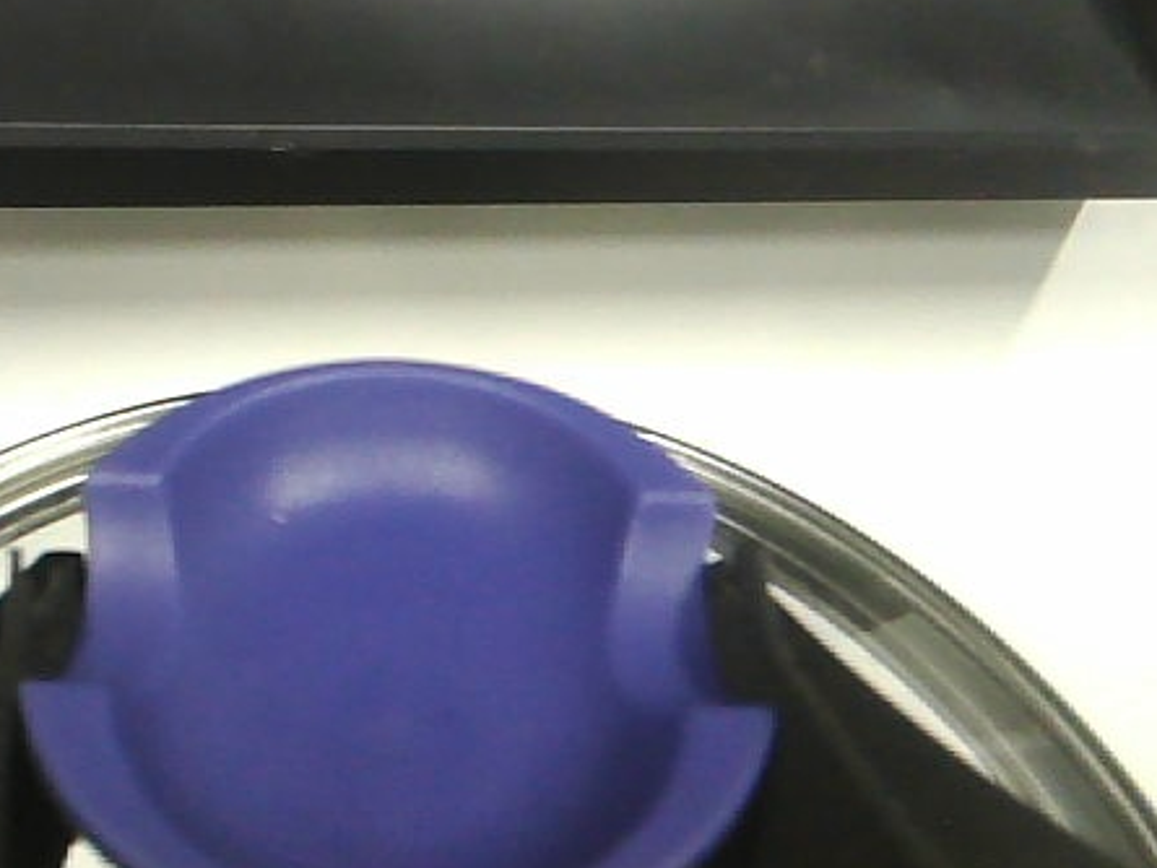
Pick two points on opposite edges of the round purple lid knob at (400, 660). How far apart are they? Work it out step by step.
True span ≈ 5.3 cm
Opposite edges: (71, 660), (711, 660)
Span in the image = 711 − 71 = 640 px
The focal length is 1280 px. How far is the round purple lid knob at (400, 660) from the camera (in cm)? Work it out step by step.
Depth = focal length × true span / span in the image = 1280 × 5.3 / 640 = 10.6 cm
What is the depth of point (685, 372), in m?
0.462
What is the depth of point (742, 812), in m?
0.098
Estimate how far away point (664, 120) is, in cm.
37.5
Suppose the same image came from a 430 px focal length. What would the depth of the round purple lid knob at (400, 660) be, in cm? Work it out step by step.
Depth = focal length × true span / span in the image = 430 × 5.3 / 640 = 3.6 cm
